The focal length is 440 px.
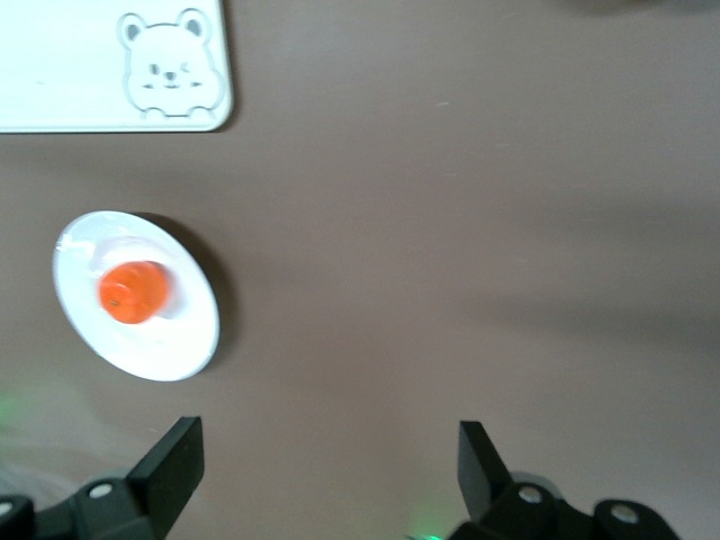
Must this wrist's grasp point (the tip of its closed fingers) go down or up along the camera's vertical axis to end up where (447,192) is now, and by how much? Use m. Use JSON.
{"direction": "up", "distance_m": 0.136}

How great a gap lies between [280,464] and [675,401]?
19.15 inches

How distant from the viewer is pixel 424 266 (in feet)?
1.48

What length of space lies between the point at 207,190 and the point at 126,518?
16.94 inches

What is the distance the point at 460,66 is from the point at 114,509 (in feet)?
1.28

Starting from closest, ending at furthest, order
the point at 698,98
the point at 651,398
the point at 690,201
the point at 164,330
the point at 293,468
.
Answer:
the point at 698,98
the point at 690,201
the point at 651,398
the point at 164,330
the point at 293,468

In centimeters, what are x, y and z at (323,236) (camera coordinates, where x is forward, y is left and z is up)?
(46.8, 4.2, 3.8)

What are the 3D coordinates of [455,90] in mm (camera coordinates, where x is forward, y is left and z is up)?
(384, -82, 161)

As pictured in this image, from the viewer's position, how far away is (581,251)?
0.41 metres

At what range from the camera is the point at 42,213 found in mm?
556

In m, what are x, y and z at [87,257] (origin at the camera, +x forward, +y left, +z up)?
(0.533, 0.340, 0.018)

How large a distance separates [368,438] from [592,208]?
0.37 meters

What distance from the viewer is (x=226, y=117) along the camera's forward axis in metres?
0.45

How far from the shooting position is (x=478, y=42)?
36.6 cm

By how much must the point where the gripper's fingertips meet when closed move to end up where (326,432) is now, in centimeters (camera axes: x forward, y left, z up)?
(40.4, 3.6, -15.0)

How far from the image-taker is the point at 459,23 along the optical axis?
365 mm

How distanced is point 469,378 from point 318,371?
18.0 cm

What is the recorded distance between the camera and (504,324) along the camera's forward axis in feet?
1.48

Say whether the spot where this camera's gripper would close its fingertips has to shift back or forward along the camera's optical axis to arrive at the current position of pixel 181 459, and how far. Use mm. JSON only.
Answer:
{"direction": "back", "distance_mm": 31}

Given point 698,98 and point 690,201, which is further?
point 690,201

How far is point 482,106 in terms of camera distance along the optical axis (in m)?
0.38

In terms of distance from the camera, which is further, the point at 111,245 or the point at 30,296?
the point at 30,296

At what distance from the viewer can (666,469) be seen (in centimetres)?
46.4

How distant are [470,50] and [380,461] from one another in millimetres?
481

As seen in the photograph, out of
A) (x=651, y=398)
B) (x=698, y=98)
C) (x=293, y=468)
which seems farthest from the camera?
(x=293, y=468)

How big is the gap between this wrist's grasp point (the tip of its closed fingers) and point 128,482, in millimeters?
71

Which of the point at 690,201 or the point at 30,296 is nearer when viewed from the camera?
the point at 690,201
